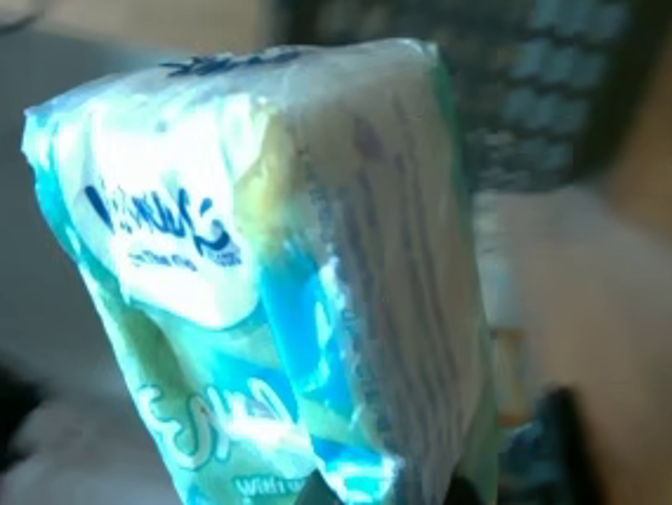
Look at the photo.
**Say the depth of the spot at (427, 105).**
~86 mm.

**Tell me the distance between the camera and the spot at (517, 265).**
~699 mm.

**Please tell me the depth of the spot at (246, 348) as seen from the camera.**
~86 mm.

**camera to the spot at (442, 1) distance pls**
~496 mm.

